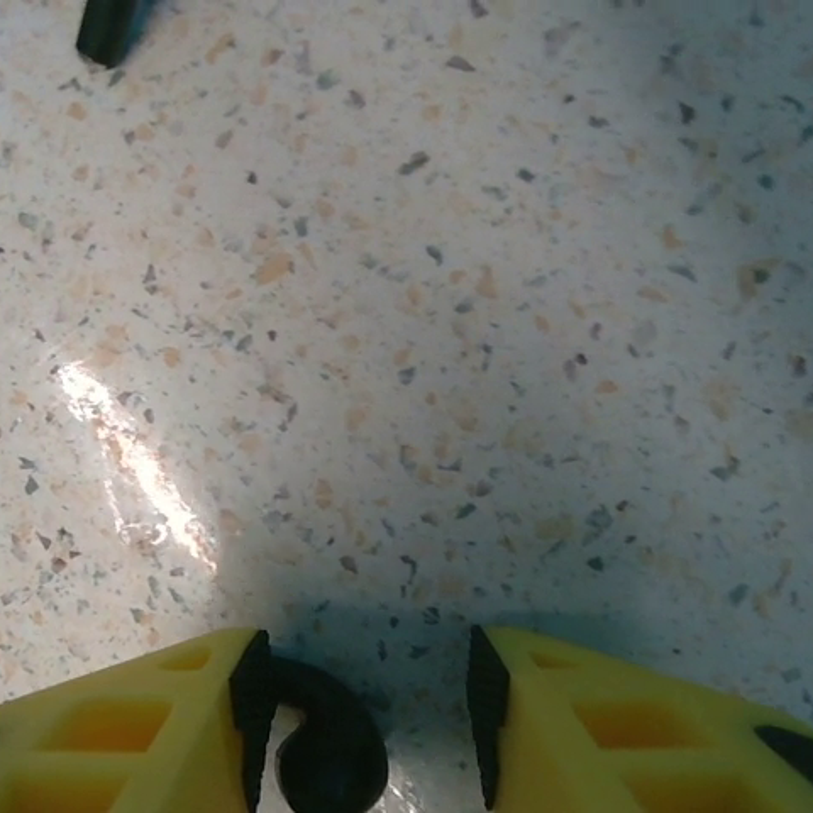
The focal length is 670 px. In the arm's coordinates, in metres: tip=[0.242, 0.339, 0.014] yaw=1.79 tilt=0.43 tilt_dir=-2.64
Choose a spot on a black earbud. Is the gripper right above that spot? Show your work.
Black earbud: at (320, 766)
Where the gripper would land: (369, 648)
Error right in the picture: about -0.006 m
Error up in the picture: about -0.015 m
Picture right, in the arm's axes = (cos(yaw), sin(yaw)) = (cos(1.79), sin(1.79)) = (-0.217, 0.976)
Picture up, in the arm's axes = (-sin(yaw), cos(yaw)) = (-0.976, -0.217)
Move = error right * picture right + error up * picture up = -0.006 * (-0.217, 0.976) + (-0.015) * (-0.976, -0.217) = (0.016, -0.003) m
New position = tip + move = (0.242, 0.339) + (0.016, -0.003) = (0.258, 0.336) m
Length of the move = sqrt(0.016^2 + (-0.003)^2) = 0.016 m
Lined up (within 0.02 m)? 0.016 < 0.02, so yes
